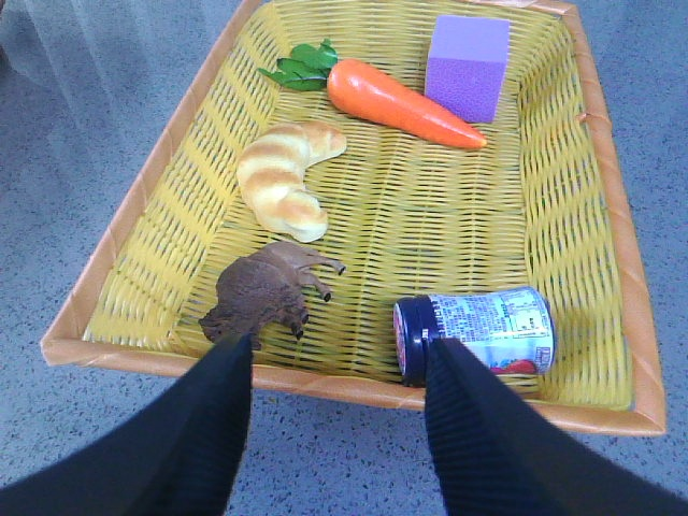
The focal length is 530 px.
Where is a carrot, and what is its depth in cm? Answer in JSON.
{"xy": [361, 90], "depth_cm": 43.4}
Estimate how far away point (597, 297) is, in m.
0.292
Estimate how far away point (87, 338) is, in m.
0.260
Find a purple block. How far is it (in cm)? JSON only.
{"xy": [469, 47], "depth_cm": 41.6}
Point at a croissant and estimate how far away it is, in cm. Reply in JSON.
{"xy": [273, 163], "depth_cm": 36.8}
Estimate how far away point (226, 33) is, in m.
0.413
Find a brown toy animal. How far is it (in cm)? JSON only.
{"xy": [259, 287], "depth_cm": 31.2}
